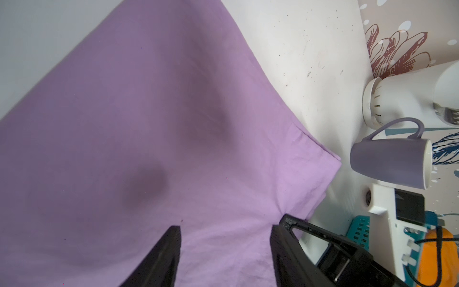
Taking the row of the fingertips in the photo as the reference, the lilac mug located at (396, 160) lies above it.
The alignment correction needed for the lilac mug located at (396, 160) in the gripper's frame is 11.6 inches to the right and 2.7 inches down.
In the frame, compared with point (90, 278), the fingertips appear higher.
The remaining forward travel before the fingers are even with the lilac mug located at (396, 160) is 6.8 inches.
